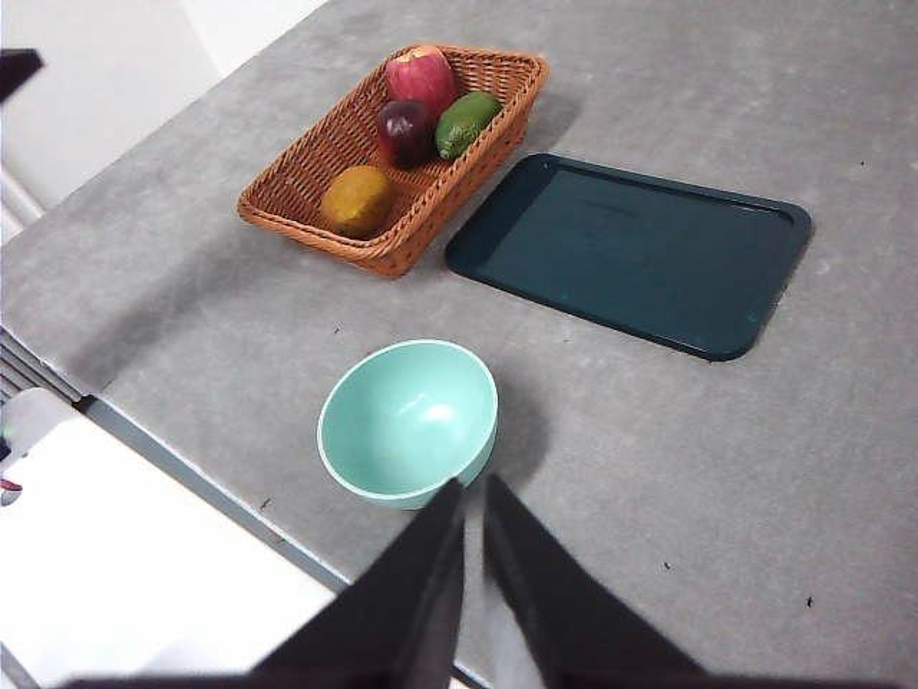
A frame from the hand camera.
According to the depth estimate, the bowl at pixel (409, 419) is 45.4 centimetres from the camera.
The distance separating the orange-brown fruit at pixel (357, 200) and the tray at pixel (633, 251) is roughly 24.0 centimetres.
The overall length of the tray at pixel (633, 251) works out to 27.0 centimetres.
